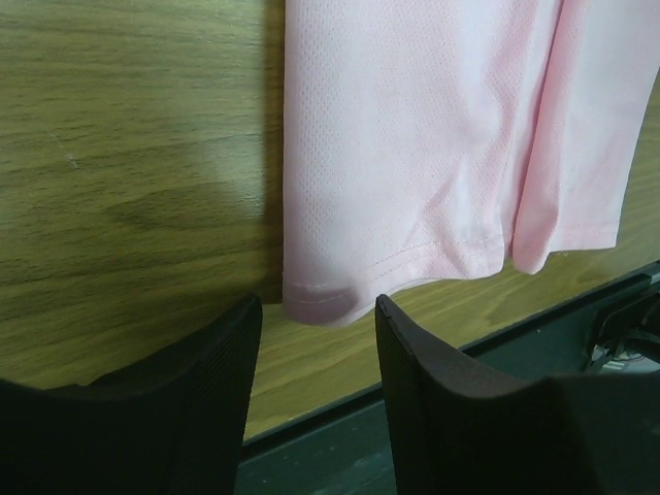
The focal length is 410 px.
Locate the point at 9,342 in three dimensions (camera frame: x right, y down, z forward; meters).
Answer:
(-0.090, 0.025, 0.111)

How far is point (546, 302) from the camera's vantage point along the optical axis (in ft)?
0.966

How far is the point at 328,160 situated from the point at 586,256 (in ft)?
0.842

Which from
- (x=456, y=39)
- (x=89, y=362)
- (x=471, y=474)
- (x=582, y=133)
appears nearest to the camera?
(x=471, y=474)

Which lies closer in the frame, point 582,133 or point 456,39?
point 456,39

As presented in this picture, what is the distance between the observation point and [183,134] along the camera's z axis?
0.115 meters

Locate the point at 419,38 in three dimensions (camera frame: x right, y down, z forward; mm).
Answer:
(31, -77, 145)

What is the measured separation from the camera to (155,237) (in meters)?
0.122

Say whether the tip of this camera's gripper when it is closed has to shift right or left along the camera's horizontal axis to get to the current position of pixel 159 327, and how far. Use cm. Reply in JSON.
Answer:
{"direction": "left", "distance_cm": 5.1}

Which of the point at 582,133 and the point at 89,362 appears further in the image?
the point at 582,133

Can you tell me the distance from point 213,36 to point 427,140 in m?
0.090

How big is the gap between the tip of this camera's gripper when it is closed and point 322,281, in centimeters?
0.9

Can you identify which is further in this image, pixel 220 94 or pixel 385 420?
pixel 385 420

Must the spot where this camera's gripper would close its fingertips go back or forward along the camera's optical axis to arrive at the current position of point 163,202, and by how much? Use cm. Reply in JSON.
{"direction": "back", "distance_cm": 3.0}

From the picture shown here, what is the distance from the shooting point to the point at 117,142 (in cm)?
10.7

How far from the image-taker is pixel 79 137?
0.335ft

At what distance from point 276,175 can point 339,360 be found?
0.318 feet

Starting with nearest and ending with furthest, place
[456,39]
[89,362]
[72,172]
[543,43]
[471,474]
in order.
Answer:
1. [471,474]
2. [72,172]
3. [89,362]
4. [456,39]
5. [543,43]

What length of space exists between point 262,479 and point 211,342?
12.9 centimetres

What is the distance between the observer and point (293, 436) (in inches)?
7.66

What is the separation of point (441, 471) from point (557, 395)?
38 mm

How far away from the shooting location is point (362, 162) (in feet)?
0.480

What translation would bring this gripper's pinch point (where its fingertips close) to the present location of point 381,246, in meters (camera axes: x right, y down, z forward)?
(0.026, -0.021, 0.019)

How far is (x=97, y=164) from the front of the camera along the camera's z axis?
10.6 cm

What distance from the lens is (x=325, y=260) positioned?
15.0cm

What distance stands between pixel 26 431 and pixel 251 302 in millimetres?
94

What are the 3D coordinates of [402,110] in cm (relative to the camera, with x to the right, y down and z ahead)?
(2.6, -5.3, 15.0)
